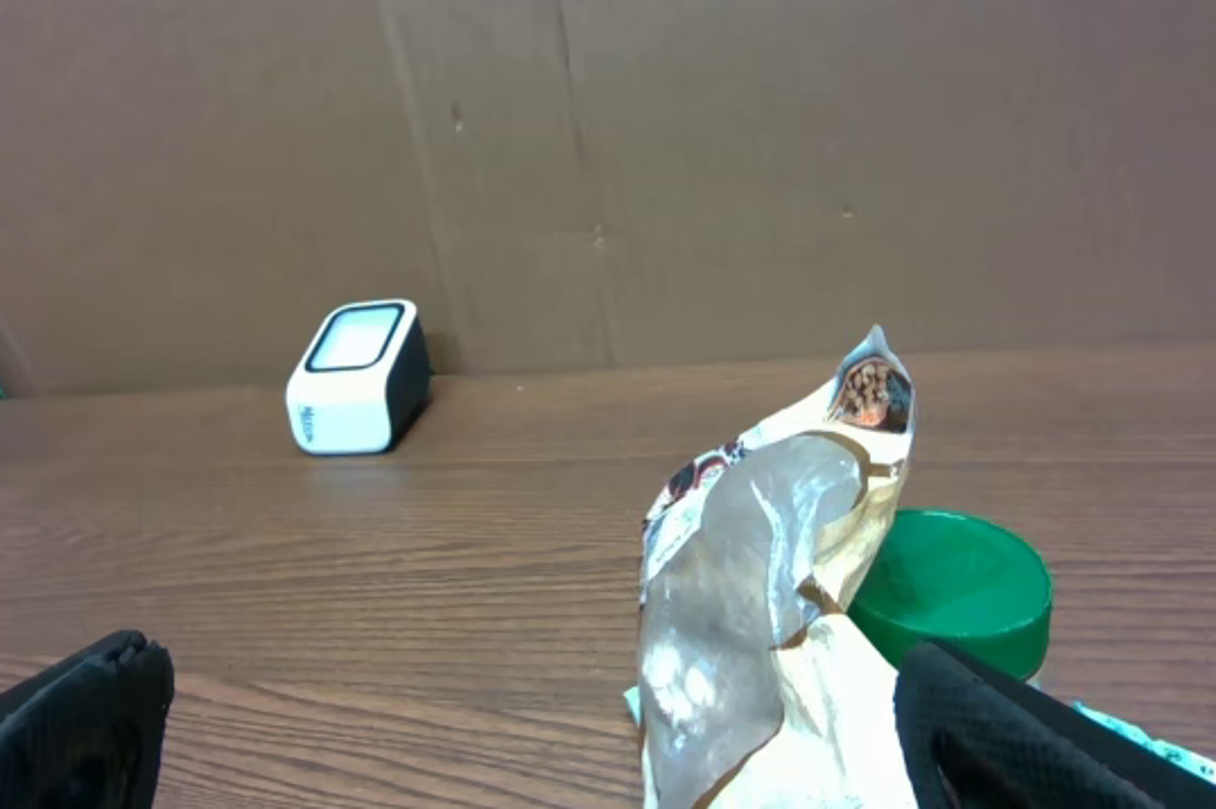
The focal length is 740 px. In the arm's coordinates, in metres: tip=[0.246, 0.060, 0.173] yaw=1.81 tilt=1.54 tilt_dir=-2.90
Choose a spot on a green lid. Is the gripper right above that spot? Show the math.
Green lid: pixel (957, 579)
Spot straight below the gripper: below the image
Offset right in the image ~ 0.115 m
Offset up in the image ~ 0.119 m
Image right, in the arm's axes = (cos(yaw), sin(yaw)) = (cos(1.81), sin(1.81)) = (-0.237, 0.972)
Image up, in the arm's axes = (-sin(yaw), cos(yaw)) = (-0.972, -0.237)
Move = offset right * image right + offset up * image up = 0.115 * (-0.237, 0.972) + 0.119 * (-0.972, -0.237) = (-0.143, 0.084) m
Target = tip + move = (0.246, 0.060) + (-0.143, 0.084) = (0.103, 0.144) m
Distance to move = sqrt((-0.143)**2 + 0.084**2) = 0.166 m
Lined up (within 0.02 m)? 0.166 >= 0.02, so no
